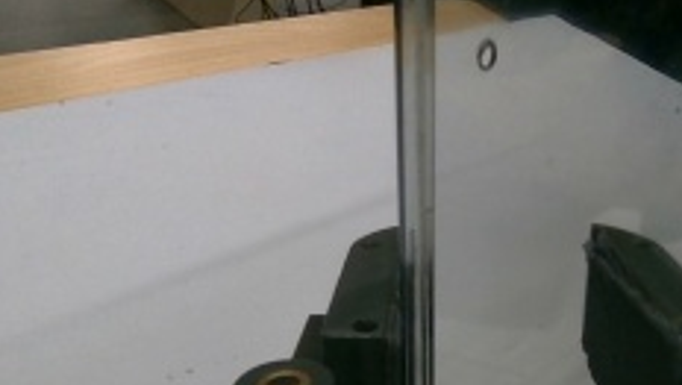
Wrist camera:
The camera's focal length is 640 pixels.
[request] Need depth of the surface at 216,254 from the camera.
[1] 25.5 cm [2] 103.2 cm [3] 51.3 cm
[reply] 1
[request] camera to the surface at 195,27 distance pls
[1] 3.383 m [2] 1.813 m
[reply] 2
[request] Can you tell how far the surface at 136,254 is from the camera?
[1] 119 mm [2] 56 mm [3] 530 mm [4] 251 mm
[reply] 4
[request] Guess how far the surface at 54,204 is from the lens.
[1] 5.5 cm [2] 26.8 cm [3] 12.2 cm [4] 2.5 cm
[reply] 2
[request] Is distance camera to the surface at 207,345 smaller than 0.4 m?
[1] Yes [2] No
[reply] 1
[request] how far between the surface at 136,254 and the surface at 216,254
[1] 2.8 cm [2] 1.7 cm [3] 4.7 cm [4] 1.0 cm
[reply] 1
